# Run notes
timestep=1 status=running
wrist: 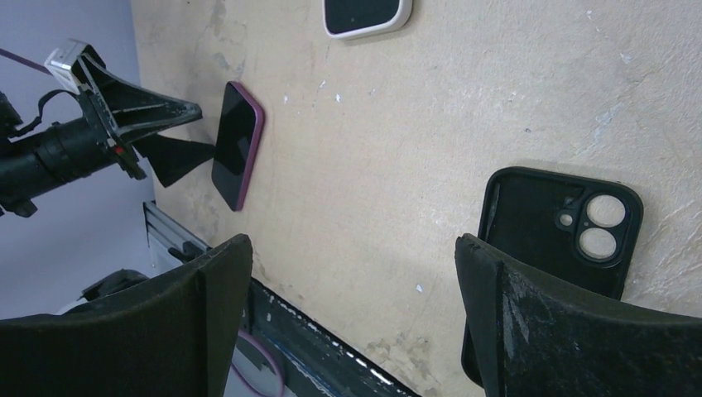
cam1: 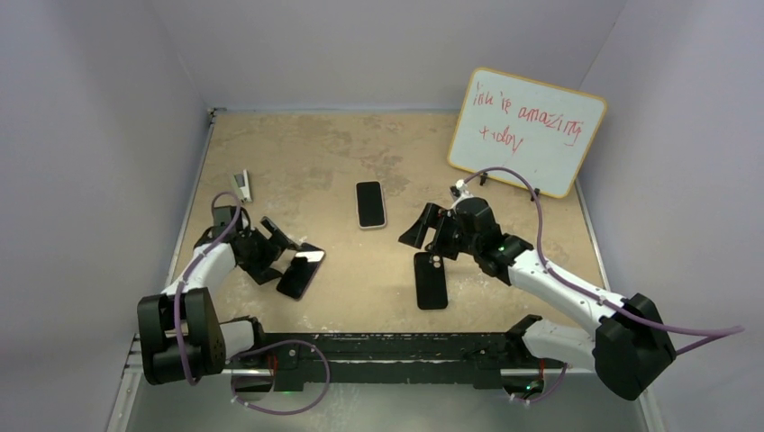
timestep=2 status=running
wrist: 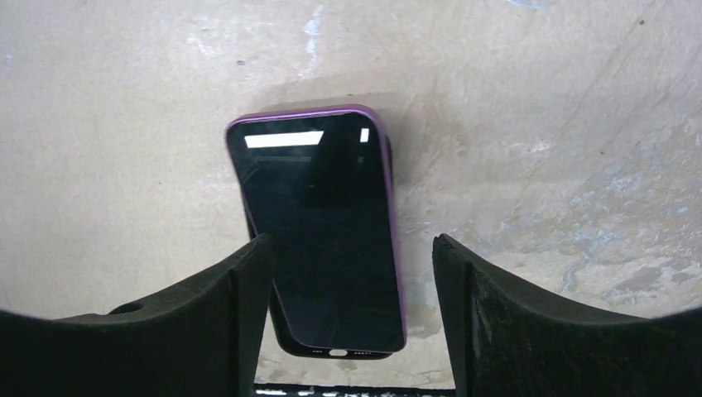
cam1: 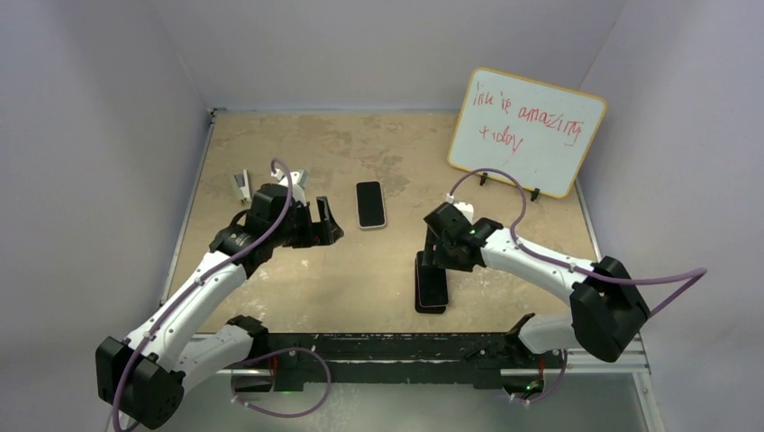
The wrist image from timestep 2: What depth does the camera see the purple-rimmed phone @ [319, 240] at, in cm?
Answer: 17.5
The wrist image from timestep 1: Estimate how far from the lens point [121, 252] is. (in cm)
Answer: 69.3
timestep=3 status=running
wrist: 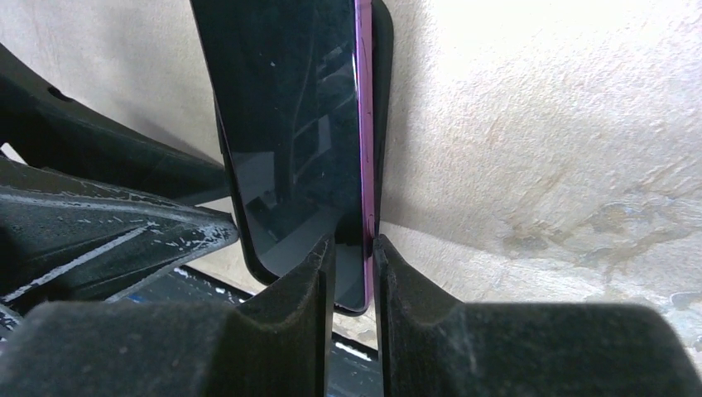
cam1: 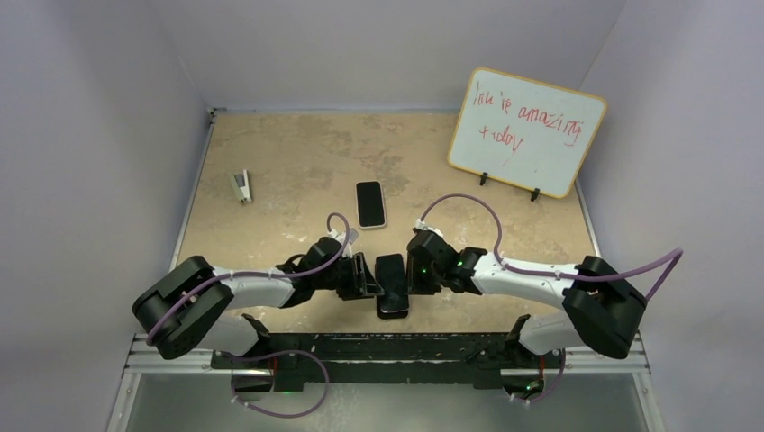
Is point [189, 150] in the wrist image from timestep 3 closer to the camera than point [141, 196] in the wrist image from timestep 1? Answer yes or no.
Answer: yes
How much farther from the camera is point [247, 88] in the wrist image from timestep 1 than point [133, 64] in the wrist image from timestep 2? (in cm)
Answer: 21.5
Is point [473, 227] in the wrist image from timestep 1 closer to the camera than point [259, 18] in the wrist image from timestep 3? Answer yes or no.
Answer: no
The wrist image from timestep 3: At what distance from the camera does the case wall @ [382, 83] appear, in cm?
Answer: 12.7
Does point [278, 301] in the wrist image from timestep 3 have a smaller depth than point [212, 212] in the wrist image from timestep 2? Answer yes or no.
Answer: yes
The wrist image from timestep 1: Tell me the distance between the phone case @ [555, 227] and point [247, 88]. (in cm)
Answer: 32.1
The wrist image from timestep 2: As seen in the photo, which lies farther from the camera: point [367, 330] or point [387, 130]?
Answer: point [367, 330]
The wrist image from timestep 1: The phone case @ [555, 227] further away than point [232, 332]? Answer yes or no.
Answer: yes
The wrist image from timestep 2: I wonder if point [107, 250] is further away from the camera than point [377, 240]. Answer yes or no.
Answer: yes
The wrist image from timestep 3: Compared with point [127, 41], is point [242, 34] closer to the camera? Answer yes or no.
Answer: yes
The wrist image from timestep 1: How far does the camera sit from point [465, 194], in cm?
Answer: 23.3
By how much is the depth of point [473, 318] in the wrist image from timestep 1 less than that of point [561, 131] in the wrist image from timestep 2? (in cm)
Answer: 3.2
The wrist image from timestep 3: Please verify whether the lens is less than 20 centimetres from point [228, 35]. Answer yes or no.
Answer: yes
